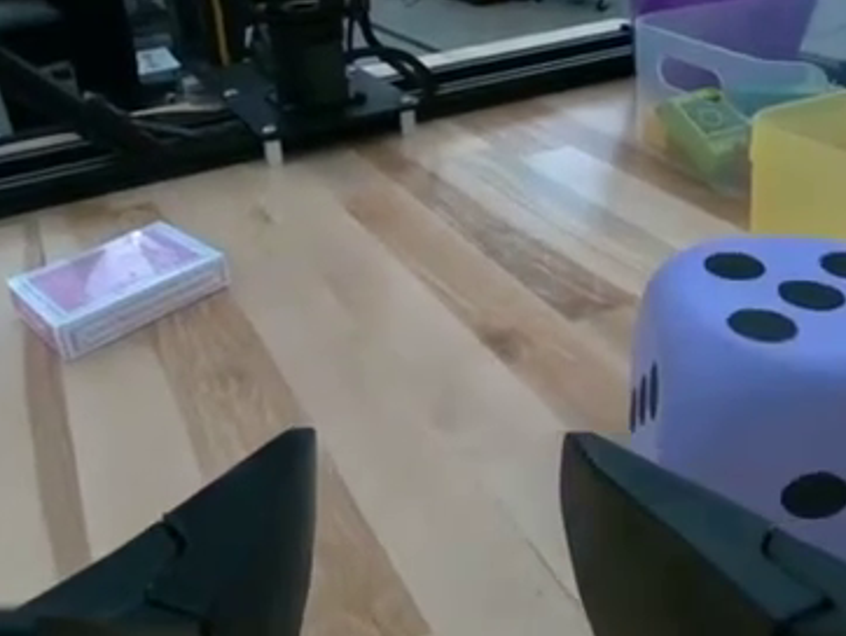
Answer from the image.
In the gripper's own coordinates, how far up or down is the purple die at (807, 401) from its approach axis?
The gripper's vertical error to the purple die at (807, 401), expressed in its own frame, is 2.7 cm down.
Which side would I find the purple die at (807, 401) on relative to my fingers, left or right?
With the gripper as reference, the purple die at (807, 401) sits to the right.
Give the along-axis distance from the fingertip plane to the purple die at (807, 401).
Ignoring sideways offset, the purple die at (807, 401) is ahead of the fingertips along the gripper's pointing direction by 7.3 cm.
